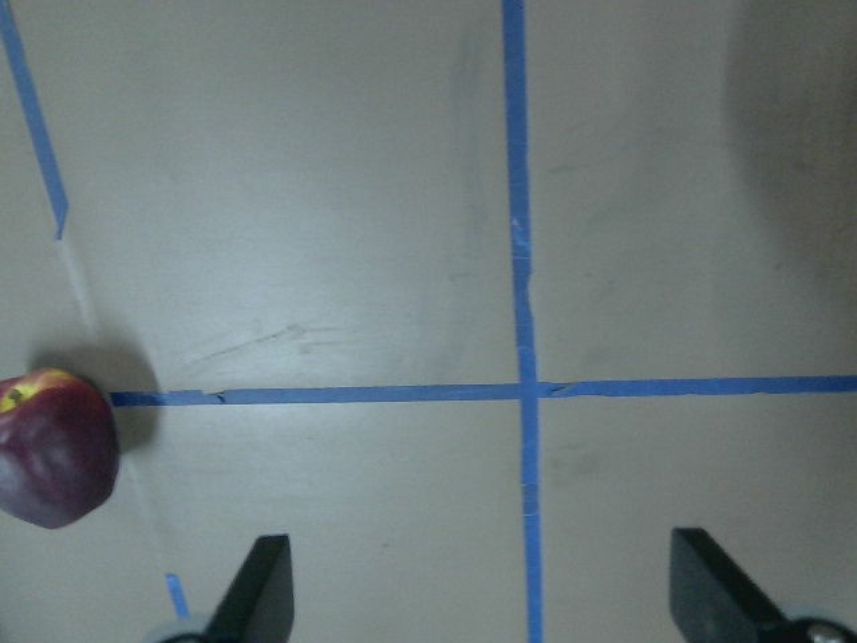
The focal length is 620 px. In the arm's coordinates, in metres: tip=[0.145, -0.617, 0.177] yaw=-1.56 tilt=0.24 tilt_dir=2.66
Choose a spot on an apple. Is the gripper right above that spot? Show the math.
Apple: at (58, 429)
Spot straight below the gripper: (492, 324)
Gap right in the picture ≈ -0.224 m
Gap up in the picture ≈ -0.047 m
Picture right, in the arm's axes = (cos(yaw), sin(yaw)) = (cos(-1.56), sin(-1.56)) = (0.011, -1.000)
Picture up, in the arm's axes = (-sin(yaw), cos(yaw)) = (1.000, 0.011)
Move = gap right × picture right + gap up × picture up = -0.224 × (0.011, -1.000) + (-0.047) × (1.000, 0.011) = (-0.049, 0.223) m
Goal = tip + move = (0.145, -0.617) + (-0.049, 0.223) = (0.096, -0.394) m
Distance to move = √((-0.049)² + 0.223²) = 0.228 m
Lined up (within 0.02 m)? 0.228 ≥ 0.02, so no
